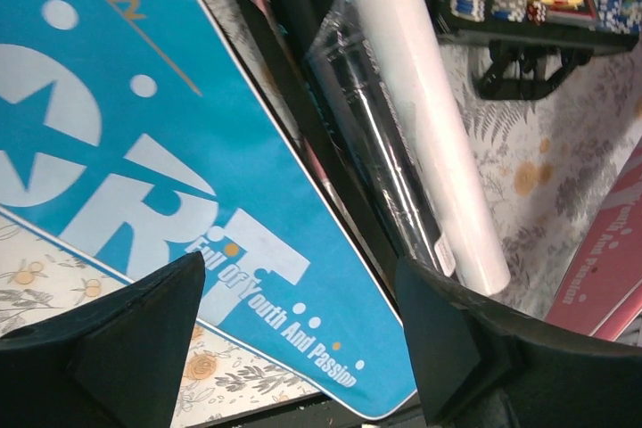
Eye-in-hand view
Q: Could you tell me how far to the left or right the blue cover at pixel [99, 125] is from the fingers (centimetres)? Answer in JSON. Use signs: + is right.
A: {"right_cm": -14}
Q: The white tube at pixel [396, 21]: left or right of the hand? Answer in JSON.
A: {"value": "right"}
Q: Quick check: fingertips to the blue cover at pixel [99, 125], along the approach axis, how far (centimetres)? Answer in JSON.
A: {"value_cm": 14}
